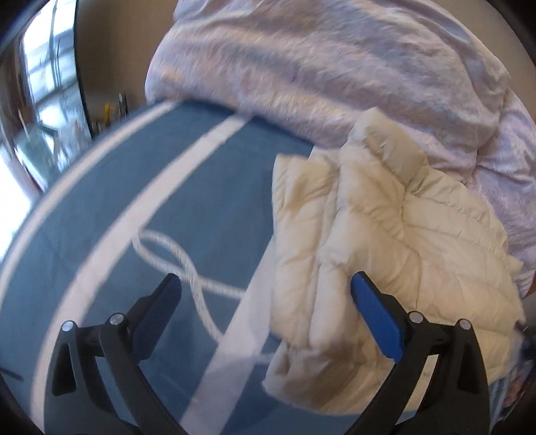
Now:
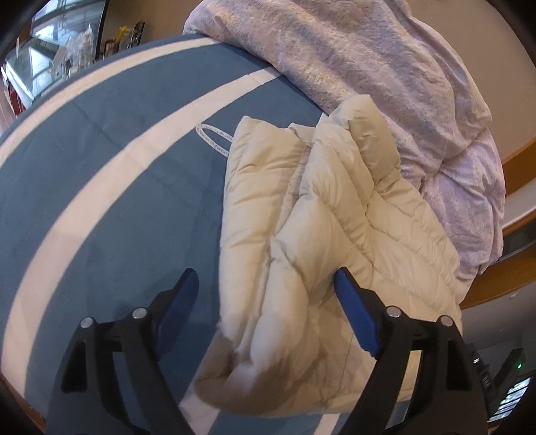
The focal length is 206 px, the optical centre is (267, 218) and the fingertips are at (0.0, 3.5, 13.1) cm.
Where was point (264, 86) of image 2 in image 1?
[226, 143]
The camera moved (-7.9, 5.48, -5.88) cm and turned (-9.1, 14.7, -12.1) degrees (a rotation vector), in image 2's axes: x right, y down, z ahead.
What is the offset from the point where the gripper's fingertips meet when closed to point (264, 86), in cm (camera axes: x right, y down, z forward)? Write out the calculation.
In image 1: (226, 143)
Lens distortion: significant, but it mostly cancels in the depth
With the camera's turn undone = (226, 143) rotated by (9.1, -14.7, 12.1) degrees = (185, 81)
Shift in x = 185 - 264 = -79 px
Pixels from centre = 185 - 267 = -82 px
Depth = (focal length * move right - pixels from centre * move ahead) / shift = (206 * (-7.9) - (-82) * (-5.88)) / (-79) = (-1627.4 - 482.16) / (-79) = -2109.56 / (-79) = 26.7 cm
Right of the camera ≈ -0.4 cm
Down from the camera ≈ -20.0 cm
Offset = (right, down, depth) - fingertips = (-0.4, -20.0, 26.7) - (0.0, 3.5, 13.1) = (-0.4, -23.5, 13.6) cm
Between the fingers? no
